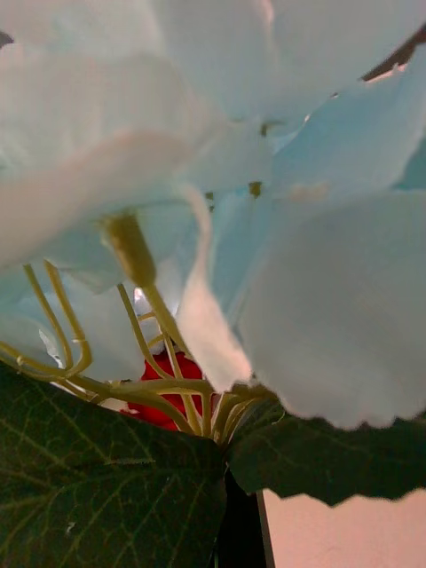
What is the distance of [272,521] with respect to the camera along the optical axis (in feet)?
0.853

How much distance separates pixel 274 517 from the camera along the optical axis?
26.0cm

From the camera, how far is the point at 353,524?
23.7 cm

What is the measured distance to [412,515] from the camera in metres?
0.225

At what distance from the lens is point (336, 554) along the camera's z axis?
0.235 metres

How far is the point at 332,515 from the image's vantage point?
244mm
